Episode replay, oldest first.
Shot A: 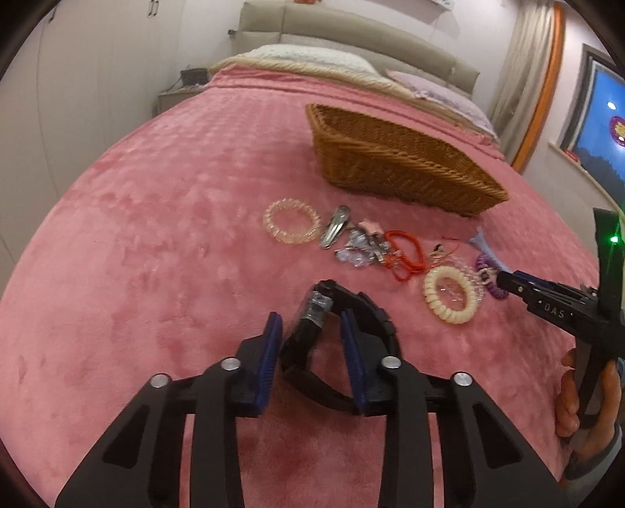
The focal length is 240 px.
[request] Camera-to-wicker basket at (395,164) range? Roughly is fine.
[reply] 21 centimetres
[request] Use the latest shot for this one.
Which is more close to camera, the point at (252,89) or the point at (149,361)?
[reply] The point at (149,361)
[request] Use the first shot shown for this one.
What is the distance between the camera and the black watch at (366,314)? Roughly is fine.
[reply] 13 centimetres
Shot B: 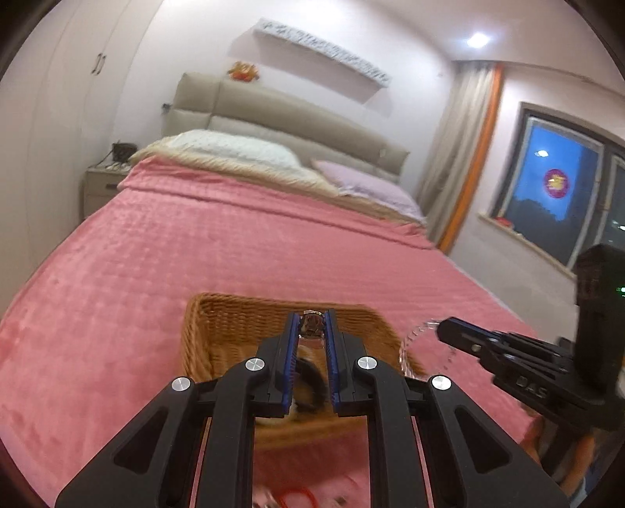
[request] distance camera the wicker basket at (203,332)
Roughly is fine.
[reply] 26 centimetres
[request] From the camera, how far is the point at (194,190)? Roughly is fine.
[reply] 79 centimetres
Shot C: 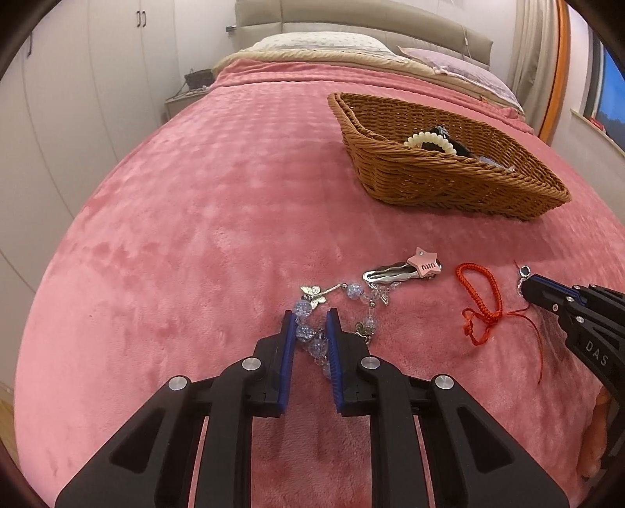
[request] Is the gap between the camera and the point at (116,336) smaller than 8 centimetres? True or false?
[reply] False
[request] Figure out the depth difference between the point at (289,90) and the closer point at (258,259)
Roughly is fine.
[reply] 38 centimetres
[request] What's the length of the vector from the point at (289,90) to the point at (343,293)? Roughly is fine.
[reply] 62 centimetres
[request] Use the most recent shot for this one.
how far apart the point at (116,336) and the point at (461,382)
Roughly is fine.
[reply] 21 centimetres
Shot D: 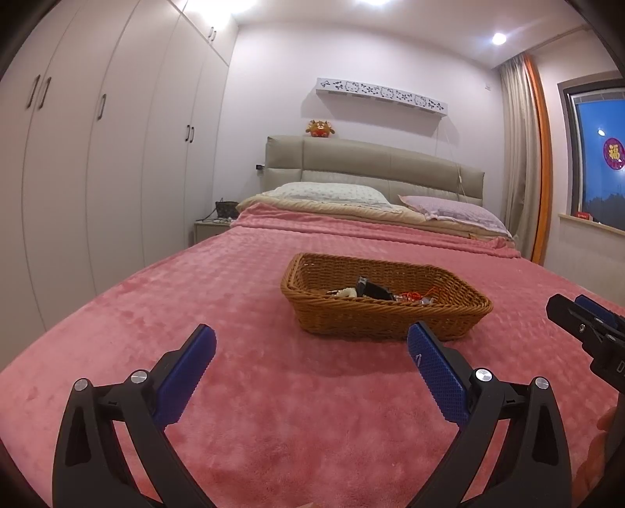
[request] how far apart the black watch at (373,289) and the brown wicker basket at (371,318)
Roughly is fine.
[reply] 8 centimetres
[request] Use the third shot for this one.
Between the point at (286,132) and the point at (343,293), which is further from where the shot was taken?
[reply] The point at (286,132)
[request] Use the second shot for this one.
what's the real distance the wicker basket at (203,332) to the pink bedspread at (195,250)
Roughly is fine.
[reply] 26 centimetres
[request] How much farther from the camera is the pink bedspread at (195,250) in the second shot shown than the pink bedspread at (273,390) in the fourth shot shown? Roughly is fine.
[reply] 28 centimetres
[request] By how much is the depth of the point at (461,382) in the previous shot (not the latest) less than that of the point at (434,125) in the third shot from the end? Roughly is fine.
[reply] 190 centimetres
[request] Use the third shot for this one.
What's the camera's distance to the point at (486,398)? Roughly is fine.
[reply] 9 centimetres
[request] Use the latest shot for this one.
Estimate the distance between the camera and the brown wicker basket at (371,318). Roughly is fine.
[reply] 27 centimetres
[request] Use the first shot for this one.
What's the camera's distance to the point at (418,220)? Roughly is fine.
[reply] 25 centimetres
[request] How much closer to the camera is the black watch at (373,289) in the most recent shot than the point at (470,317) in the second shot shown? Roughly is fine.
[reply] 30 centimetres
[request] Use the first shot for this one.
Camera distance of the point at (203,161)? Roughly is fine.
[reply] 25 centimetres
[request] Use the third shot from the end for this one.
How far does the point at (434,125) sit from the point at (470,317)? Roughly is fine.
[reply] 222 centimetres
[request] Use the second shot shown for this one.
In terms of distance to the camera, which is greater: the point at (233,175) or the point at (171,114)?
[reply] The point at (171,114)
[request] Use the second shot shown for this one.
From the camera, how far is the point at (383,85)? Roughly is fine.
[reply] 157 centimetres
